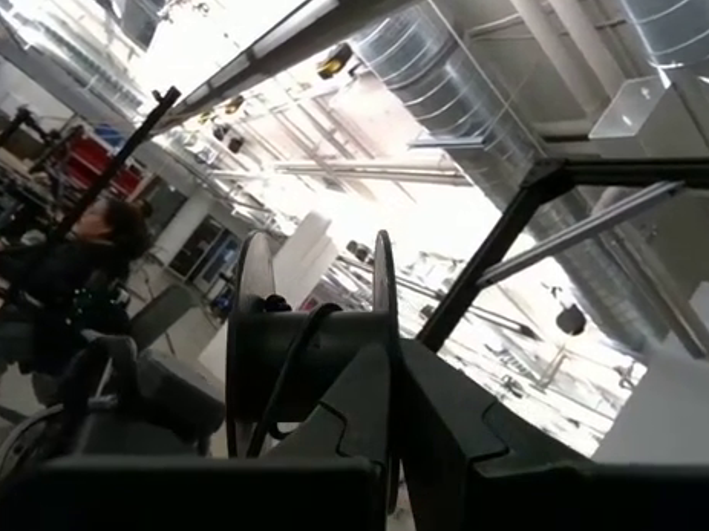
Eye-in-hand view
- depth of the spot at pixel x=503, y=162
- 297 centimeters.
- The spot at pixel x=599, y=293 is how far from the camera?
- 343 centimeters.
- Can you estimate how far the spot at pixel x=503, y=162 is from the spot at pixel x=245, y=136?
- 331 centimeters.
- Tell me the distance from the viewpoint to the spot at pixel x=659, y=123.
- 176 centimeters.
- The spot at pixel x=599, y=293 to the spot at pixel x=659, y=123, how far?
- 191 centimeters.
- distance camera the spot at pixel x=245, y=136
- 542 centimeters.
